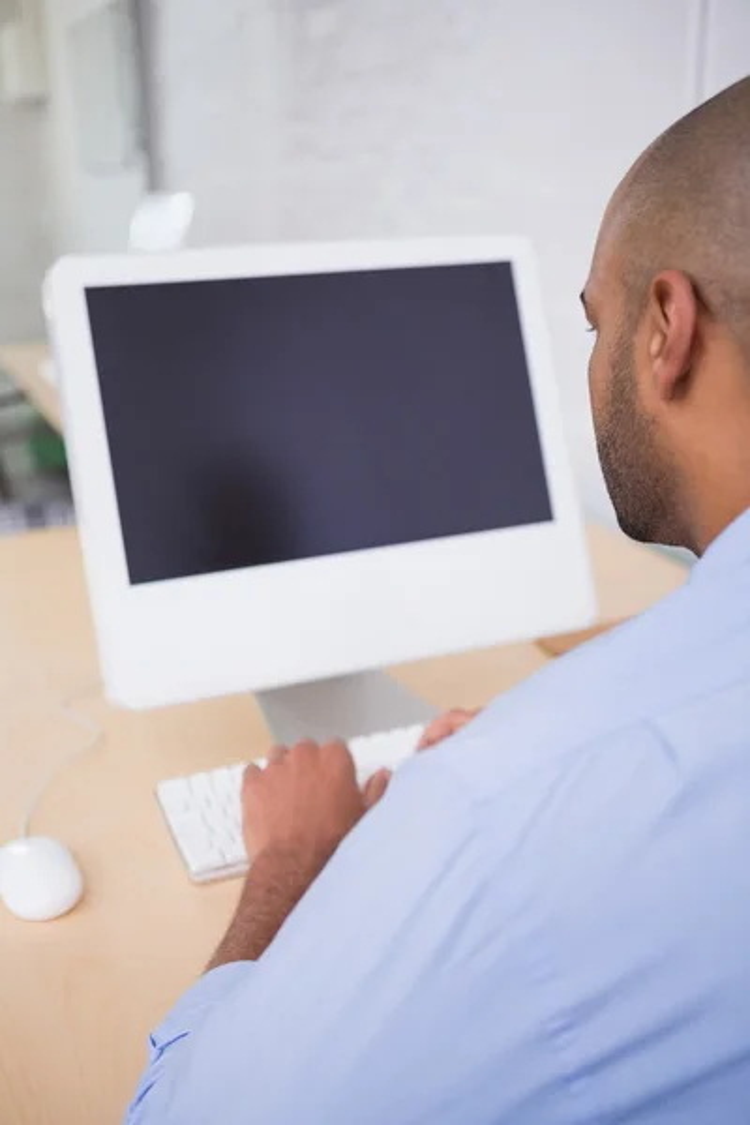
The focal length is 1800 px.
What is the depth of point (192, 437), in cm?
158.7
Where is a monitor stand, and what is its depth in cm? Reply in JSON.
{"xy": [342, 707], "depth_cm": 173.1}
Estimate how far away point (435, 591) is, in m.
1.672
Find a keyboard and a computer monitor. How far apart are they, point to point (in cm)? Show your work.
Keyboard: pixel (222, 805), depth ≈ 157.7 cm
Computer monitor: pixel (312, 460), depth ≈ 162.6 cm
Difference across the image ≈ 31.5 cm
Depth difference = 162.6 − 157.7 = 4.9 cm
Straight-line distance = √(difference across the image² + depth difference²) = √(31.5² + 4.9²) = 31.9 cm
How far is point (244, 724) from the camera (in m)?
1.776
